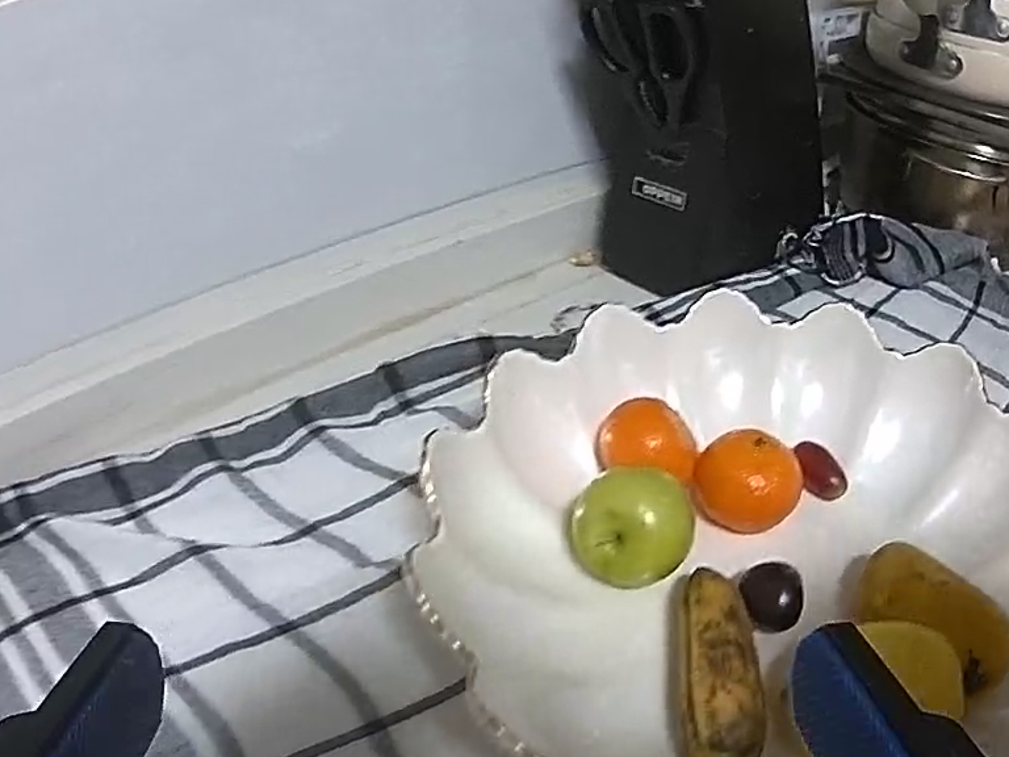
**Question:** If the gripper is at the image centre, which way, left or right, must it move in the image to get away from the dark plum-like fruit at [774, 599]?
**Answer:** left

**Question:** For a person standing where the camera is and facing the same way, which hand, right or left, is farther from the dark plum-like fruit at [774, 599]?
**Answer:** left

